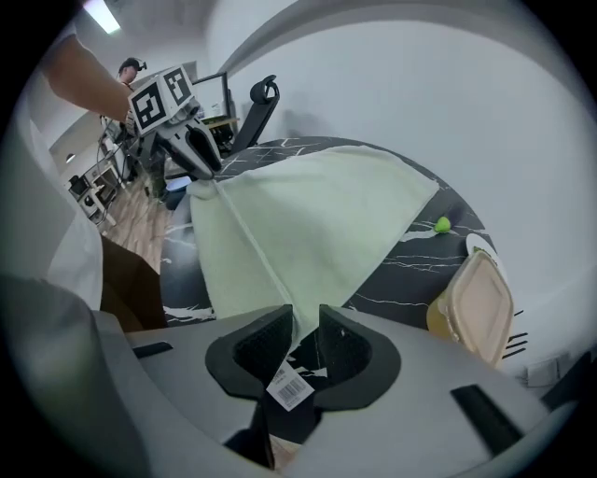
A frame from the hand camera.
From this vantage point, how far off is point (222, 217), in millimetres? 199 mm
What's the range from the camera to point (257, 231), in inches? 7.2 in
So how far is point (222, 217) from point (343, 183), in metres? 0.232 m
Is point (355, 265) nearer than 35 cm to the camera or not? yes
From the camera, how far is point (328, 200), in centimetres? 23.0 cm
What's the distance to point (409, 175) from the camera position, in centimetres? 33.3 cm
